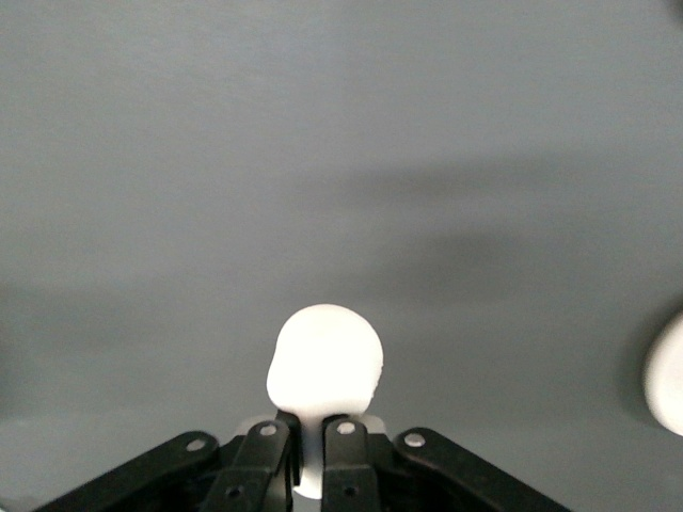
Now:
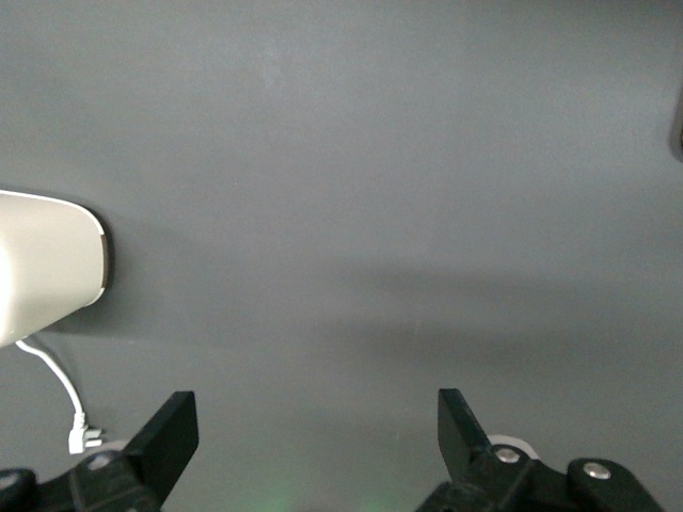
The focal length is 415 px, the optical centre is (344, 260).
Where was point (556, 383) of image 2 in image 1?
[548, 357]
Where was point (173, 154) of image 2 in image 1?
out of view
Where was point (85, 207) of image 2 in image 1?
out of view
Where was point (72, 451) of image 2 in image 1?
out of view
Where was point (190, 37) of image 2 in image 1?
out of view
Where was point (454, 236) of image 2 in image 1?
[375, 207]
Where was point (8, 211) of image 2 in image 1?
out of view
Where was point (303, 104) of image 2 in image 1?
[110, 68]
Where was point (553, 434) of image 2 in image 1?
[554, 413]
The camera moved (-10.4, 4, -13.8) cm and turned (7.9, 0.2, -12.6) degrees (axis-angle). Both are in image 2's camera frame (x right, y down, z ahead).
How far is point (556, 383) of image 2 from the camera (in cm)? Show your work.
In image 1: (548, 357)
Lens distortion: small
Corrected for the turn = (548, 357) rotated by (-7.9, -0.2, 12.6) degrees = (523, 464)
Parallax in y = 464 - 383 = 81 px
Pixels from centre = 464 - 260 = 204 px
Depth = (focal length * move down - pixels from centre * move ahead) / parallax = (415 * 4 - 204 * (-13.8)) / 81 = (1660 - (-2815.2)) / 81 = 4475.2 / 81 = 55.2 cm
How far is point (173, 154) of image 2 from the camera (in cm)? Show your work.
In image 1: out of view, so can't triangulate
Depth ≈ 49.4 cm
